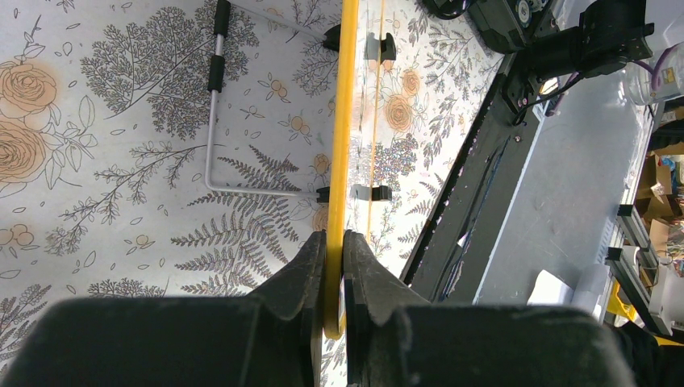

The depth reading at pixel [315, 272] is 3.9 in.
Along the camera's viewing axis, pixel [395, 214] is 15.2 in out.
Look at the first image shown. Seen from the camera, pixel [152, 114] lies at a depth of 9.8 in.
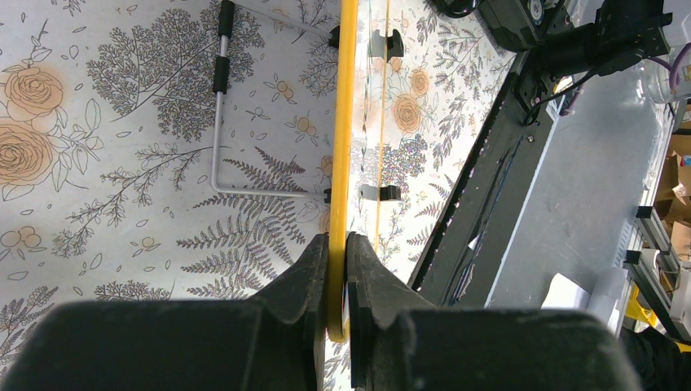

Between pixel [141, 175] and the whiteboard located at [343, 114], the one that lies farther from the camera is pixel [141, 175].
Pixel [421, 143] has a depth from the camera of 15.6 in.
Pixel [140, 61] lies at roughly 9.6 in from the camera.
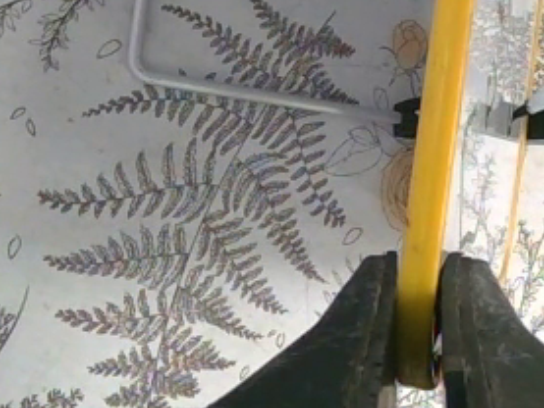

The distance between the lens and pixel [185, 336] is 11.7 in.
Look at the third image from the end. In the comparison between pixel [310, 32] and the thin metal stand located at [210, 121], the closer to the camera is the thin metal stand located at [210, 121].
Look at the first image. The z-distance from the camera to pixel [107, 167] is 9.2 in.
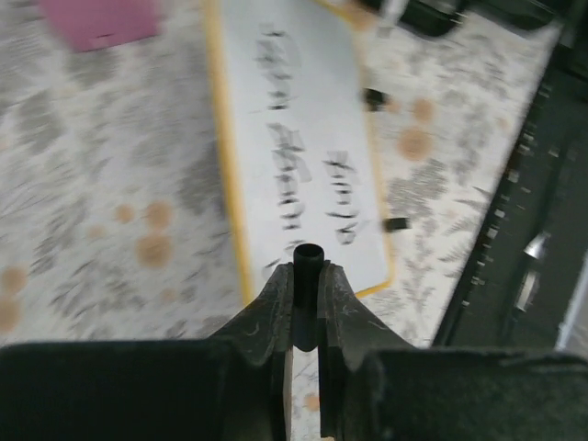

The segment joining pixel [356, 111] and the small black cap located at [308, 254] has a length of 12.5 in.
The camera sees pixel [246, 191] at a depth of 11.3 in.
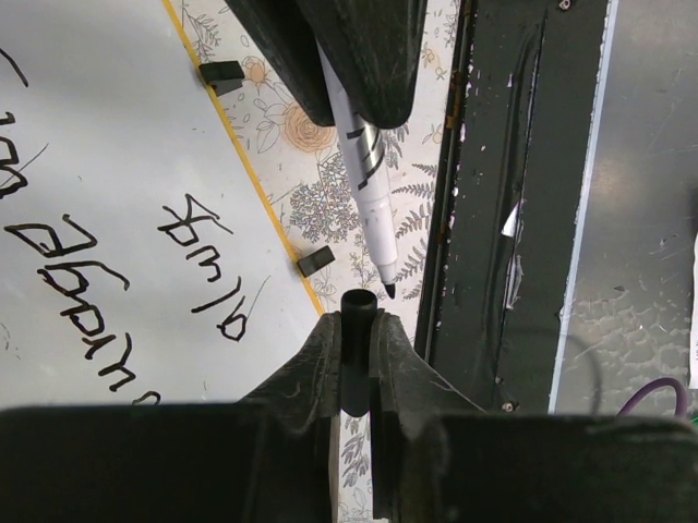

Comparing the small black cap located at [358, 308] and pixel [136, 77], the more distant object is pixel [136, 77].
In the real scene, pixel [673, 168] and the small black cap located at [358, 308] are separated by 17.1 in, point to point.
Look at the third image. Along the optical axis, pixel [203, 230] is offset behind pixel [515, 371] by 8.2 in.
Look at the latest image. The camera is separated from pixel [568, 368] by 17.1 in.
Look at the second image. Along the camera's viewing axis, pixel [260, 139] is 11.5 in out.
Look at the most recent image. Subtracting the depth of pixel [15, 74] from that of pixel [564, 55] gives 6.6 in.
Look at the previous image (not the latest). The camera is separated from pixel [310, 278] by 5.3 in.
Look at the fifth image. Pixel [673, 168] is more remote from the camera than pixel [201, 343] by 6.3 in.
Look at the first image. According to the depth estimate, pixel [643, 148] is 34.0 in from the camera.
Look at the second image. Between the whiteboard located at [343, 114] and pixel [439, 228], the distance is 12.6 in.
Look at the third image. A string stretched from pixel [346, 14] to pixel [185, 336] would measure 5.1 in.
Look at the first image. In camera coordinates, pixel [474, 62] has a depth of 18.2 in.
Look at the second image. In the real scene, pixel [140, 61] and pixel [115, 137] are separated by 2.2 in, point to point.
